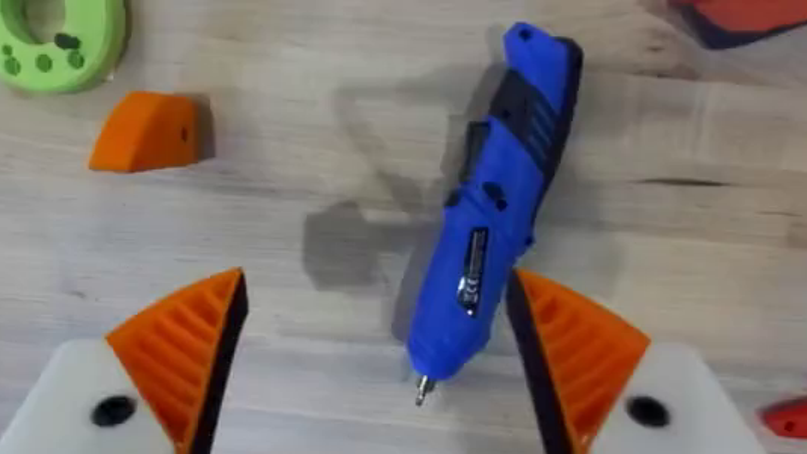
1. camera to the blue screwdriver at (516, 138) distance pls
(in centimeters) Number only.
29.4
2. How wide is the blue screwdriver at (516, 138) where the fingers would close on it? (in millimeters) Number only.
51
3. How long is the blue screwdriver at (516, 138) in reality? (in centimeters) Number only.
21.2
